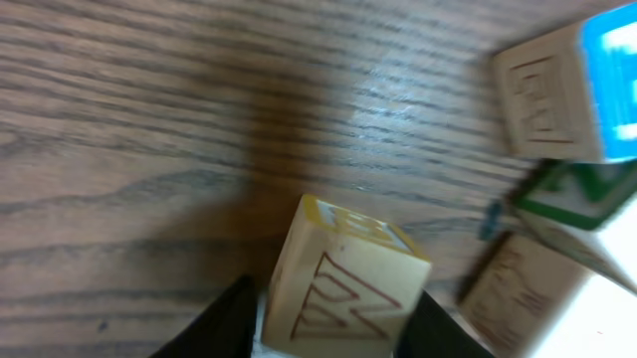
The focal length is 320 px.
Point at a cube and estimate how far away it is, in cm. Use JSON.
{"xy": [567, 73], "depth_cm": 6.7}
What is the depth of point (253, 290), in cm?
9.2
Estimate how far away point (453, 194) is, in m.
0.10
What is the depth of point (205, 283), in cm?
9.8
